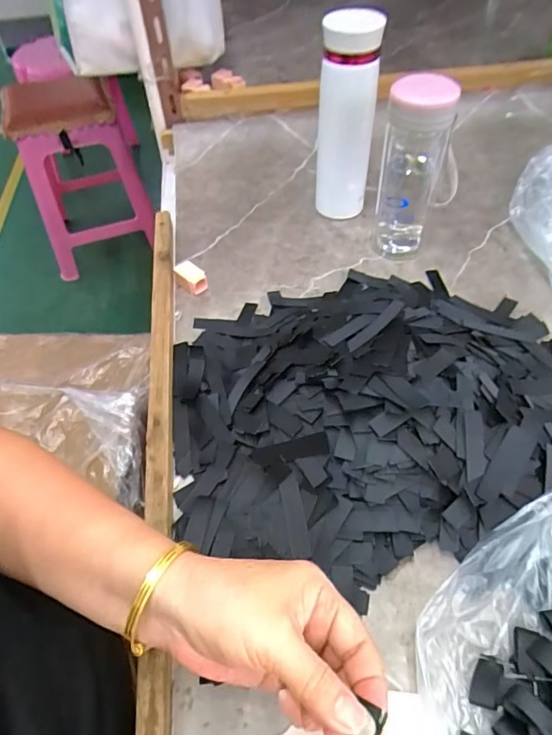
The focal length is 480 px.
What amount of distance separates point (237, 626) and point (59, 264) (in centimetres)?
161.1

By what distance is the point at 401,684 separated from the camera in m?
0.318

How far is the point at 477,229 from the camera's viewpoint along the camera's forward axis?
2.062 ft

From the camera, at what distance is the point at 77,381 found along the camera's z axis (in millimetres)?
732

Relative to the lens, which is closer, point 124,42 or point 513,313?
point 513,313

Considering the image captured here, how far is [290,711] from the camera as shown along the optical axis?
235mm

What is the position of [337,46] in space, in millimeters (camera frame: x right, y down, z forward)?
(65, -341, 518)

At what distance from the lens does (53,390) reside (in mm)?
718

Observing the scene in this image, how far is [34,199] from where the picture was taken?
149.0 cm

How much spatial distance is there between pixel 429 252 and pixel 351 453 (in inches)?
13.16

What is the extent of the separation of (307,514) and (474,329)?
0.268 m

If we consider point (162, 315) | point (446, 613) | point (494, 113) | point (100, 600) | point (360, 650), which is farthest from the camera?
point (494, 113)

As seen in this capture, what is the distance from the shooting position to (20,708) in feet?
0.829

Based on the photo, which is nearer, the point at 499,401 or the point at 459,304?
the point at 499,401

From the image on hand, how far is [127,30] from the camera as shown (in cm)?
70.9

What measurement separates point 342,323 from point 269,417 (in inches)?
4.55

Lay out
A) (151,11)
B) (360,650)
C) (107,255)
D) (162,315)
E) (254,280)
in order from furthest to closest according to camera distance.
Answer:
(107,255)
(151,11)
(254,280)
(162,315)
(360,650)

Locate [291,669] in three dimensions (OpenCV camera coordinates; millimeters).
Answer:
(7, 137, 216)

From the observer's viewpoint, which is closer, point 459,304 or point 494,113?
point 459,304

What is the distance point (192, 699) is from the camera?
0.322 m

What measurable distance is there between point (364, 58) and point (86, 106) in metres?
1.187

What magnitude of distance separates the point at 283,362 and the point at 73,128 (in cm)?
124.3

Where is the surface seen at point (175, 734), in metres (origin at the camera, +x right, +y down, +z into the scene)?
(-0.066, 0.241, 0.311)
